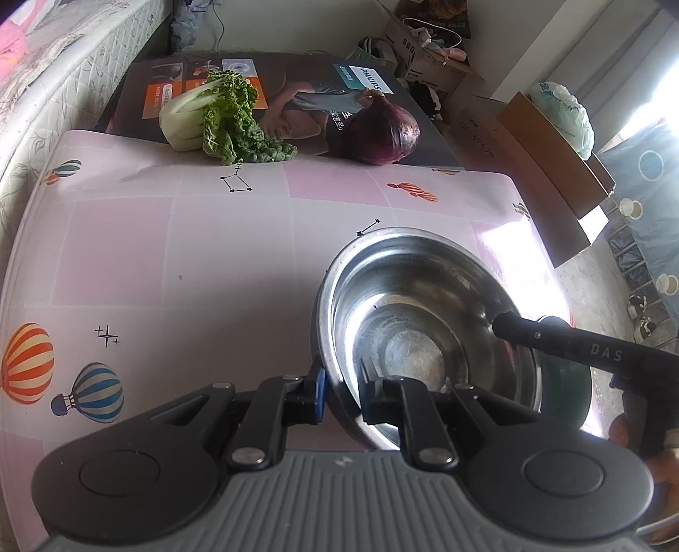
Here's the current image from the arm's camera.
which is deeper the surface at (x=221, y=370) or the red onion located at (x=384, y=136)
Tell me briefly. The red onion located at (x=384, y=136) lies farther out.
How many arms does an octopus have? An octopus has eight arms.
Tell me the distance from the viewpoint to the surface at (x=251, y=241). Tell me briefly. Looks like 0.245 m.
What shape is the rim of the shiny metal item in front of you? Round
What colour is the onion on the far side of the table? The onion is dark purple.
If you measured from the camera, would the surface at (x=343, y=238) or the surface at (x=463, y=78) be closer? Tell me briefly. It's the surface at (x=343, y=238).
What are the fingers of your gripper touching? The rim of a metal bowl
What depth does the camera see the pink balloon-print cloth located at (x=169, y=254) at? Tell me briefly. It's roughly 0.217 m from the lens.
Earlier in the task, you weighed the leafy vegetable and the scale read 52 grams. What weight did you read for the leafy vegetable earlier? 52 grams
